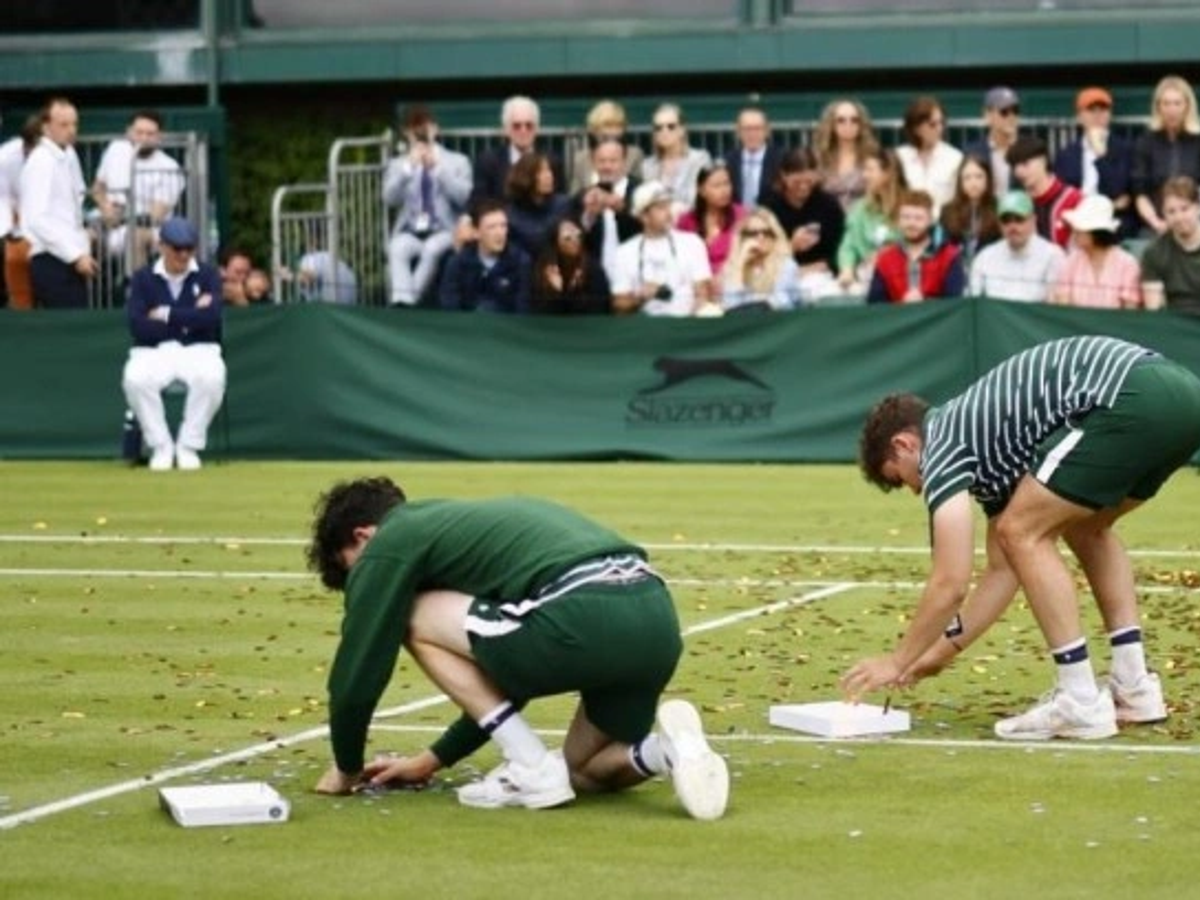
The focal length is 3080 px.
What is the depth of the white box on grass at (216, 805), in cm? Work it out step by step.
Opposite edges: (163, 809), (288, 801)
Physical span ≈ 33.8 cm
Span in pixels = sqrt((288 - 163)^2 + (809 - 801)^2) = 125 px
Distance from the camera = focal length * physical span / span in pixels = 3080 * 33.8 / 125 = 832.8 cm
